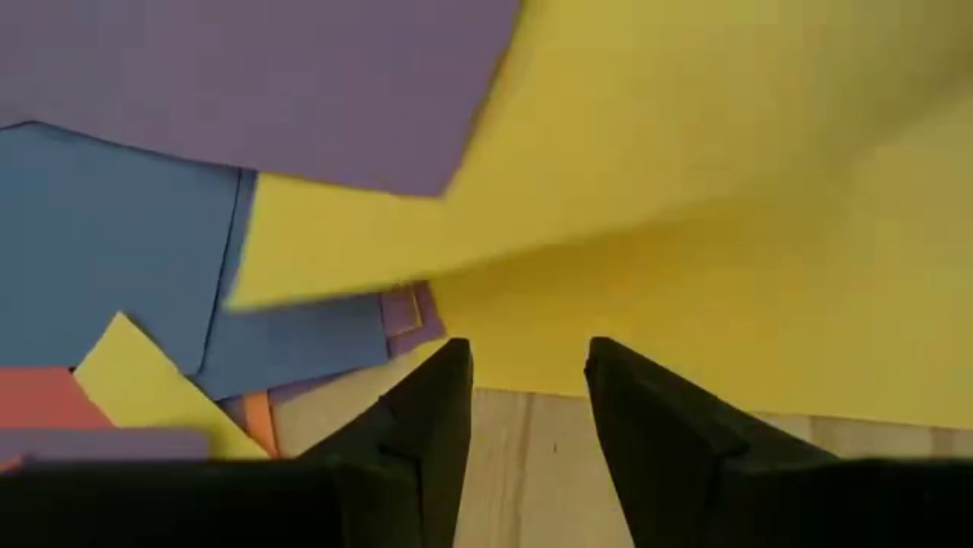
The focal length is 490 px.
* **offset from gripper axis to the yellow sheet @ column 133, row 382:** Left by 8in, down by 3in
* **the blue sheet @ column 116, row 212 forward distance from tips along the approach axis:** 7in
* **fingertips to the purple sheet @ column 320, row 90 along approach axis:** 8in
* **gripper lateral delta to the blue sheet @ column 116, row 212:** Left by 9in
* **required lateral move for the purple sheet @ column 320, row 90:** Left
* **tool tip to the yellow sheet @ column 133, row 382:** 10in
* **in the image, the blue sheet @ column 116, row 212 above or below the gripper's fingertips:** Above
